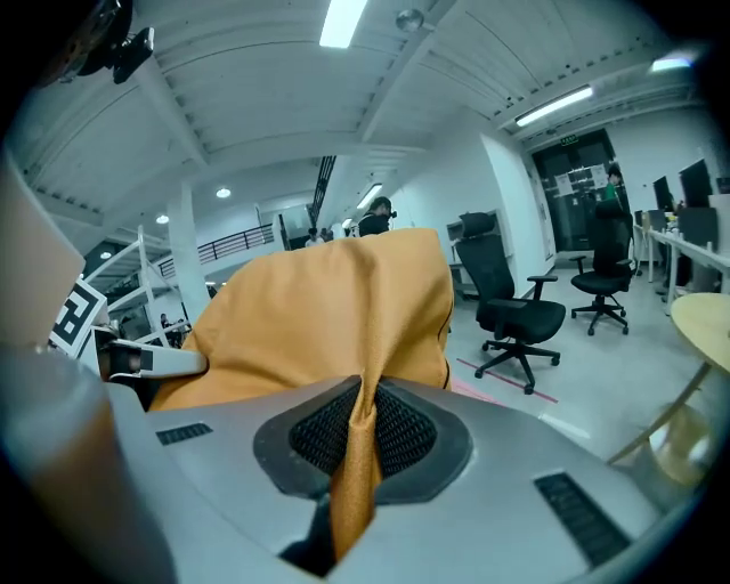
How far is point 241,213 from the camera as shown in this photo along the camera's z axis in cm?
559.9

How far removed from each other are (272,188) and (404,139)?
554.7 centimetres

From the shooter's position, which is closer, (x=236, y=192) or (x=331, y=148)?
(x=331, y=148)

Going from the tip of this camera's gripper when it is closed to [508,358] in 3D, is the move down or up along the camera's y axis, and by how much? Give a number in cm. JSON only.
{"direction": "down", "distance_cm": 44.4}

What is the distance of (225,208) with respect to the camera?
5.27 meters

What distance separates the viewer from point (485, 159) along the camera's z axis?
1.62 m

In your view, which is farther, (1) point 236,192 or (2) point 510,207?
(1) point 236,192

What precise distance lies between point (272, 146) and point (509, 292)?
2818 millimetres

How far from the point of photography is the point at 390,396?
0.09 meters

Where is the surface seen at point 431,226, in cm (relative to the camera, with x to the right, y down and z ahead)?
(115.1, -116.8, 288.4)

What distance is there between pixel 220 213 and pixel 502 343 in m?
8.65

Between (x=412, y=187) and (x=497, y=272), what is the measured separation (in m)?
2.60

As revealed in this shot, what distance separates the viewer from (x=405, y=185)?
121.36 inches

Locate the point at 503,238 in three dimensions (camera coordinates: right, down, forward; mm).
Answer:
(1761, -683, 1849)

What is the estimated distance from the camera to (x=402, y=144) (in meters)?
2.08

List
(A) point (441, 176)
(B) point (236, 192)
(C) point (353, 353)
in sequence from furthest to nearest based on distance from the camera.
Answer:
1. (B) point (236, 192)
2. (A) point (441, 176)
3. (C) point (353, 353)

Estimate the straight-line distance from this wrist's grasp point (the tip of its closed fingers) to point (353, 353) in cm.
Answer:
1.7

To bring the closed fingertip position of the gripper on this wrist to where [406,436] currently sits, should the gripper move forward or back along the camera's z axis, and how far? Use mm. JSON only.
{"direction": "back", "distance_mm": 34}

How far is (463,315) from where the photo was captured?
2.20 m

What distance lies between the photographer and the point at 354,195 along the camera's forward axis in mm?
3859

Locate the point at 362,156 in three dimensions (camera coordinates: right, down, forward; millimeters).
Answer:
(-79, -2038, 2226)

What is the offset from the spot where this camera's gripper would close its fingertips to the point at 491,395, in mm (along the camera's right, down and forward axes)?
(828, 636, 796)

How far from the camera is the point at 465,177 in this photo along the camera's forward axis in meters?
1.97

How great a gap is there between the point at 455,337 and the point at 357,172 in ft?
9.98

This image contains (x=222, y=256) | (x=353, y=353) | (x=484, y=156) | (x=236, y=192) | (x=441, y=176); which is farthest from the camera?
(x=222, y=256)

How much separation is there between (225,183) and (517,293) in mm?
7856

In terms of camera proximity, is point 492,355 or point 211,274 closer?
point 492,355
